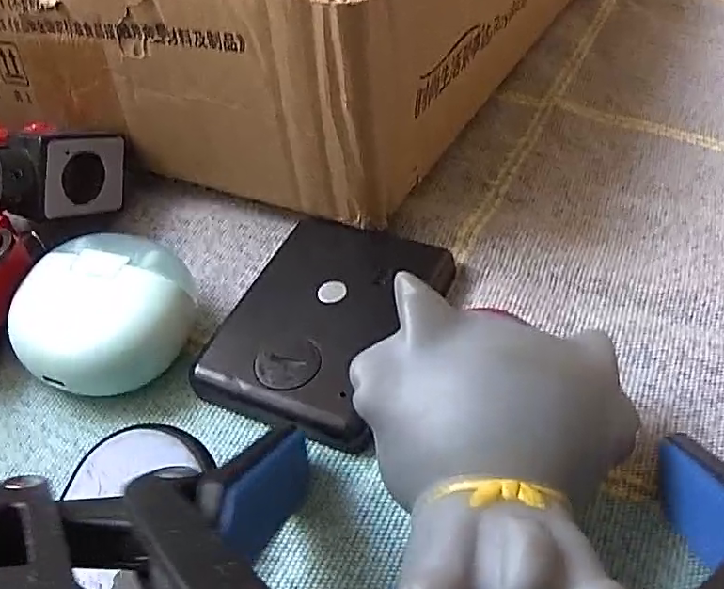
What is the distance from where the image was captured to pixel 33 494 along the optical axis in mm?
86

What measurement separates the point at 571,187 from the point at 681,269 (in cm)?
5.0

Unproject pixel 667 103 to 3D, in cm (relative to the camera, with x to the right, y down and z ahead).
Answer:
(12.3, -7.9, 25.9)

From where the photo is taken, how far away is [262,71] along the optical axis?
18.2 centimetres

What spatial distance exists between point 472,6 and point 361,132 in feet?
0.217

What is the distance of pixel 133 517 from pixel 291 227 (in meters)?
0.147

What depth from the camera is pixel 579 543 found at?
93mm

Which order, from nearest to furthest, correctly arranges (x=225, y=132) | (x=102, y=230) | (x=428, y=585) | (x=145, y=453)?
1. (x=428, y=585)
2. (x=145, y=453)
3. (x=225, y=132)
4. (x=102, y=230)

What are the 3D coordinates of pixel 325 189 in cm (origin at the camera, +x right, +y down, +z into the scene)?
(-1.1, -3.0, 20.0)

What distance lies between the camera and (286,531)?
0.497 ft

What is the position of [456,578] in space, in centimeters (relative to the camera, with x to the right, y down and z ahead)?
(1.2, 3.9, 8.9)

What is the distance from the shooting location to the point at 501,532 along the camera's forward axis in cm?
9.3

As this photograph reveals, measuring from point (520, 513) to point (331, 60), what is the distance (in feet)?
0.392

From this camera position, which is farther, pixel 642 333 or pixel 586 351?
pixel 642 333

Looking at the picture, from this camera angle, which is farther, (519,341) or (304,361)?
(304,361)

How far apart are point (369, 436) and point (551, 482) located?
64 mm

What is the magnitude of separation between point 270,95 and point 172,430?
0.301 ft

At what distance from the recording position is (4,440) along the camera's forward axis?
0.577 feet

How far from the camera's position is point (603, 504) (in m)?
0.146

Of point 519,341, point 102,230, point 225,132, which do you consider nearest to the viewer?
point 519,341

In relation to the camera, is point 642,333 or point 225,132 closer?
point 642,333

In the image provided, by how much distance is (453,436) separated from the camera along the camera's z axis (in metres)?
0.108

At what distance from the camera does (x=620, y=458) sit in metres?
0.116
